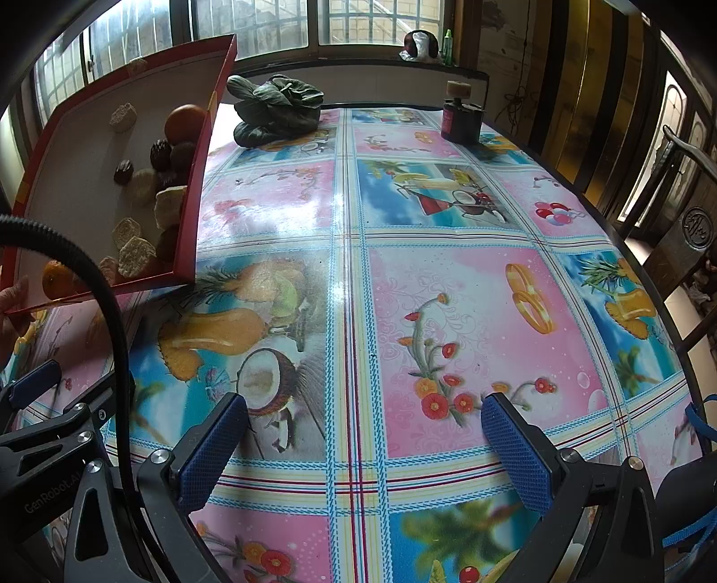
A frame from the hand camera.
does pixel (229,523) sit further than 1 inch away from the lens yes
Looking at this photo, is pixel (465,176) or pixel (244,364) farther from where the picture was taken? pixel (465,176)
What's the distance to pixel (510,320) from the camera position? around 5 inches
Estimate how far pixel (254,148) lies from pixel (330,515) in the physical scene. around 16 inches
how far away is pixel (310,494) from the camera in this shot around 4 inches
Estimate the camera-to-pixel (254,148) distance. around 12 inches
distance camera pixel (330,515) around 3 inches
